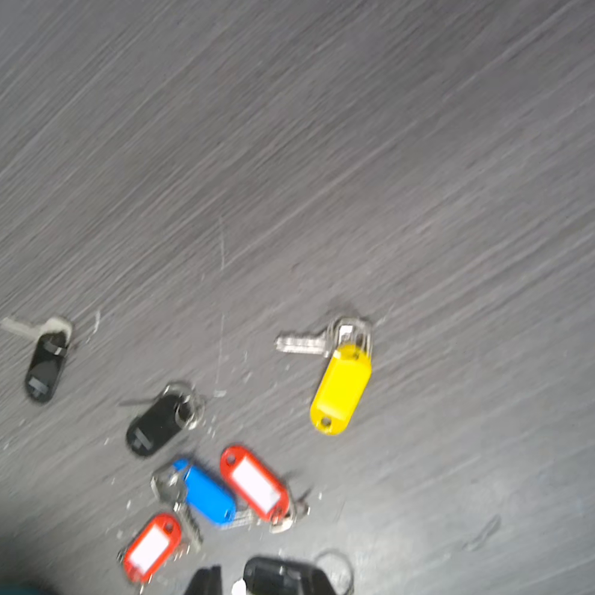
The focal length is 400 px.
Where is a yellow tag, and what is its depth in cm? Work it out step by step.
Position in the image: (350, 365)
Edge pixels: (322, 431), (359, 348)
Apparent size = sqrt((359 - 322)^2 + (431 - 348)^2) = 91 px
True size: about 5.0 cm
Depth = focal length * true size / apparent size = 400 * 5.0 / 91 = 22.0 cm
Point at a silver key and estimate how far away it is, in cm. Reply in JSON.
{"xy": [169, 485], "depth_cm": 25.4}
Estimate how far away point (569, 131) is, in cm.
19.3
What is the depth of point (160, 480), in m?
0.26
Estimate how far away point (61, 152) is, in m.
0.25
